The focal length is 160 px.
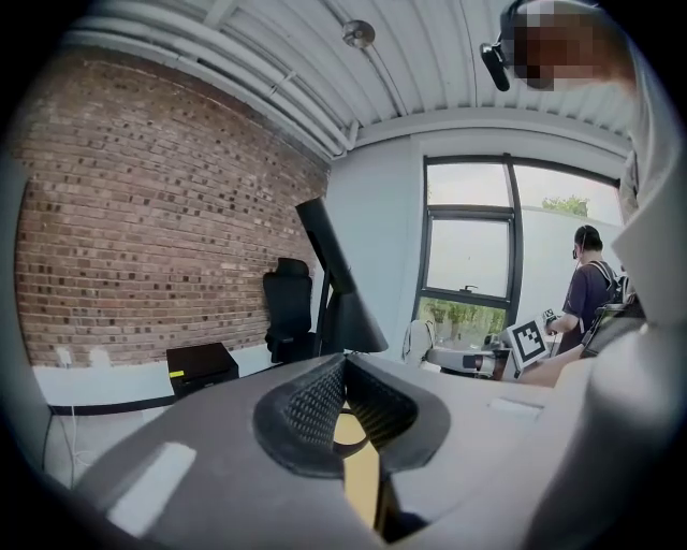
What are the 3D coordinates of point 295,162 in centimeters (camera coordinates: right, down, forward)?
(-51.8, -120.5, 151.4)

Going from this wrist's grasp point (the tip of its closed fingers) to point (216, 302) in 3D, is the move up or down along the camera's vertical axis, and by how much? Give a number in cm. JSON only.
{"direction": "down", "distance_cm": 17.1}

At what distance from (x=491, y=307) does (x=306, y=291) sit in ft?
5.862

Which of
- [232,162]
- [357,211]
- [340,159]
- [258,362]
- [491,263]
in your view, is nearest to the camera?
[232,162]

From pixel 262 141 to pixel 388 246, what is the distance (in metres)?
1.580

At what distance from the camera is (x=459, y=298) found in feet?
4.411

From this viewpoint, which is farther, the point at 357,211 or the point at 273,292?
the point at 357,211

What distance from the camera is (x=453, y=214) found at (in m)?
1.405

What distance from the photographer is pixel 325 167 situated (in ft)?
6.240

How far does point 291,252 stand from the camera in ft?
5.383

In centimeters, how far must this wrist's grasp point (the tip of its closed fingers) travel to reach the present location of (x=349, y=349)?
16.5

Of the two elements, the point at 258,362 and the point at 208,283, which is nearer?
the point at 208,283

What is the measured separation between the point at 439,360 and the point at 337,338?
6.61 inches

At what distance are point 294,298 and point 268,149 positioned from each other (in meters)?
1.437

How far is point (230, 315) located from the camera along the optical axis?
116.4cm

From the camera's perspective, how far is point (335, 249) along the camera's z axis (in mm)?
236

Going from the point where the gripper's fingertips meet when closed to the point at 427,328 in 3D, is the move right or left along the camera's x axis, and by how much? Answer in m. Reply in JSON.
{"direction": "right", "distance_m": 0.719}

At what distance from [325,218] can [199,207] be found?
4.160 ft

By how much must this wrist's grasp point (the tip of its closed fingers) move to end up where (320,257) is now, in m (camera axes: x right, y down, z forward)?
(-0.044, -0.079, 0.136)

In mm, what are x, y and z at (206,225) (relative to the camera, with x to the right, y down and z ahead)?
(-999, -356, 946)

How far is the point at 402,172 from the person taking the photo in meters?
1.487

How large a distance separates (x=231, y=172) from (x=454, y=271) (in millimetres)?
2175

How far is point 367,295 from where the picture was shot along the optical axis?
162.2cm

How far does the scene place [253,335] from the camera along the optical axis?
135.6 cm

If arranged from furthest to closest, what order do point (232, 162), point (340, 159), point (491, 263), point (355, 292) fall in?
point (340, 159)
point (491, 263)
point (232, 162)
point (355, 292)

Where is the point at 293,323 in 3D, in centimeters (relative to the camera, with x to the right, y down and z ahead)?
(-45.2, 45.3, 139.1)

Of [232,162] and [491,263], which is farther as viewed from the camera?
[491,263]
